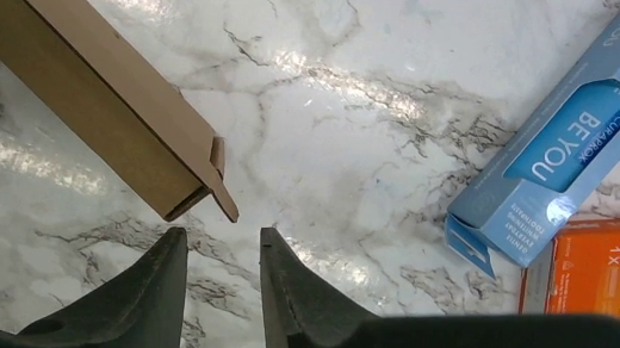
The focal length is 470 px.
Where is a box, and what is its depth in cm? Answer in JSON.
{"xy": [515, 205], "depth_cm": 23.6}
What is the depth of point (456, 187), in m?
0.27
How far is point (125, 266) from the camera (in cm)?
25.6
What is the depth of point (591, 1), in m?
0.25
